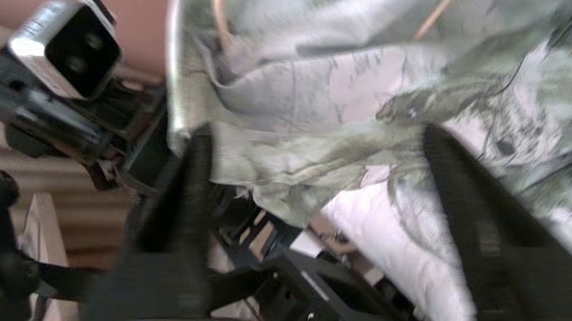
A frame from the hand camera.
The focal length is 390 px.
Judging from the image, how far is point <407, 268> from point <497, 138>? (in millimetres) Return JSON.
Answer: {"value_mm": 207}
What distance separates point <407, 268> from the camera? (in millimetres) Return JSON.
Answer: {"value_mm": 522}
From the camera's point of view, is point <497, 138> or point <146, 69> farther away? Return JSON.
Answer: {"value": "point <146, 69>"}
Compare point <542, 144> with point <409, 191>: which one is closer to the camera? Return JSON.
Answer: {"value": "point <542, 144>"}
